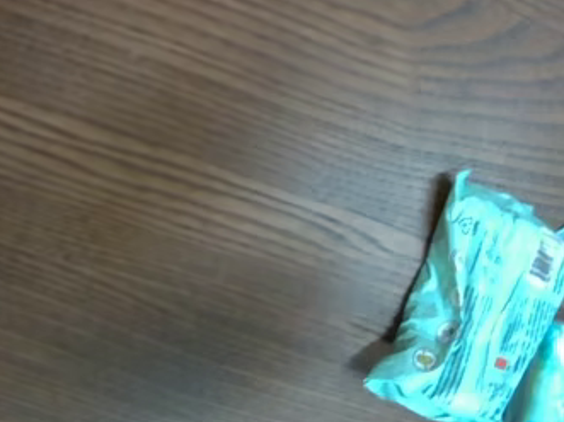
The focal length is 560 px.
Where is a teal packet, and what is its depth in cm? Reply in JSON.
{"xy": [500, 268], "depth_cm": 27.4}
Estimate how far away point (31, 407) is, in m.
0.29
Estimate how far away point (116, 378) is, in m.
0.29
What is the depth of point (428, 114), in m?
0.29
